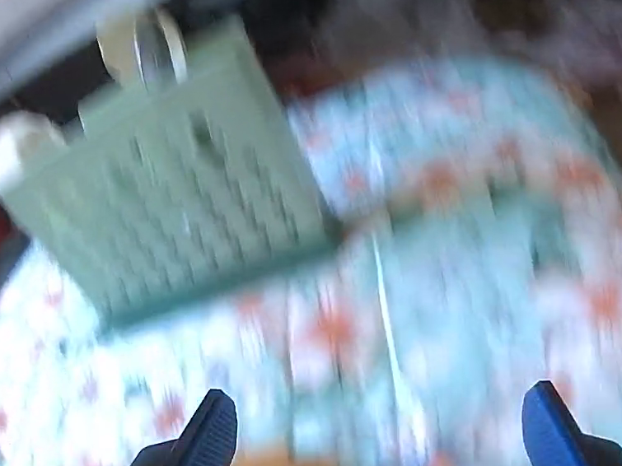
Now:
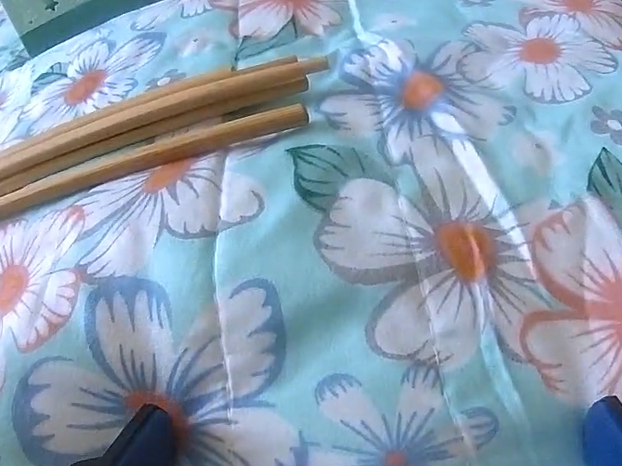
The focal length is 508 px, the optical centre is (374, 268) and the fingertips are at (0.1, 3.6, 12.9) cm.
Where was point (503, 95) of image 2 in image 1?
out of view
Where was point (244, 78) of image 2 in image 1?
out of view
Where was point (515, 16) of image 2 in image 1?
[539, 341]
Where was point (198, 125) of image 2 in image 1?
out of view
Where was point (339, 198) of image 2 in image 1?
out of view
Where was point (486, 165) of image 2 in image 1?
out of view
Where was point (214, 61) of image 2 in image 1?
[274, 429]
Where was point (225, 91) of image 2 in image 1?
out of view
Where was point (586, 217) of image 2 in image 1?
out of view
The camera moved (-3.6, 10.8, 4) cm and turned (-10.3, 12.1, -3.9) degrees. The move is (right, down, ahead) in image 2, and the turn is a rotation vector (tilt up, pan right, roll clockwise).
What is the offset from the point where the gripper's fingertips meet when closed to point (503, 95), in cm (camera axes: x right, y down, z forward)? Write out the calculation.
In image 1: out of view, so can't triangulate
Estimated depth ≈ 16.4 cm
Right of the camera ≈ 4.4 cm
Down from the camera ≈ -6.0 cm
From the fingertips = (right, down, depth) - fingertips = (4.4, -6.0, 16.4) - (0.1, 3.6, 12.9) = (4.3, -9.6, 3.5) cm
Is that point where the fingertips would close? no
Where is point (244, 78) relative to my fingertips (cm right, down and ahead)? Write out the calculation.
In image 1: out of view, so can't triangulate
Estimated depth ≈ 15.8 cm
Right of the camera ≈ -4.4 cm
Down from the camera ≈ -6.4 cm
From the fingertips = (right, down, depth) - fingertips = (-4.4, -6.4, 15.8) - (0.1, 3.6, 12.9) = (-4.5, -10.0, 2.9) cm
Is that point where the fingertips would close? no
